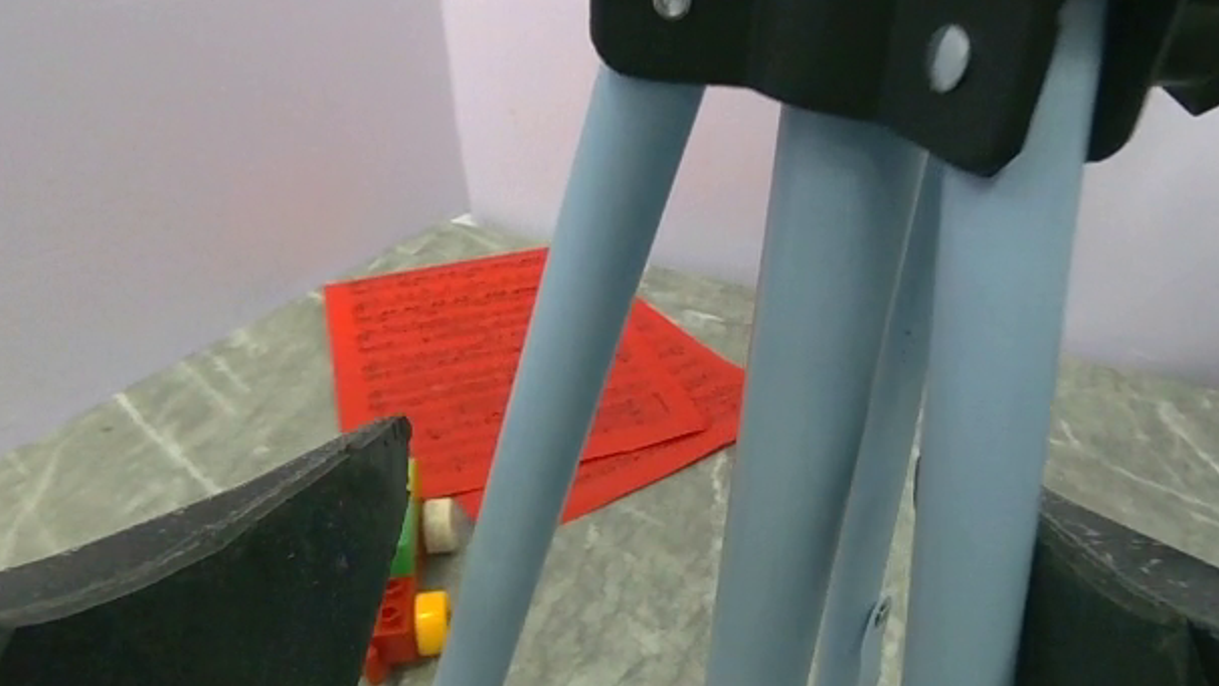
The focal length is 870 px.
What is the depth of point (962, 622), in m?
0.092
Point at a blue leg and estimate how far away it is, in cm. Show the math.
Position in the image: (1006, 224)
Opposite edges: (929, 398), (1048, 414)
Size in the image = sqrt((1048 - 929)^2 + (414 - 398)^2) = 120 px
Actual size: about 1.2 cm
Depth = focal length * actual size / size in the image = 870 * 1.2 / 120 = 8.7 cm
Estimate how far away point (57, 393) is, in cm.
53.3
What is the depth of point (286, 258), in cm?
66.6
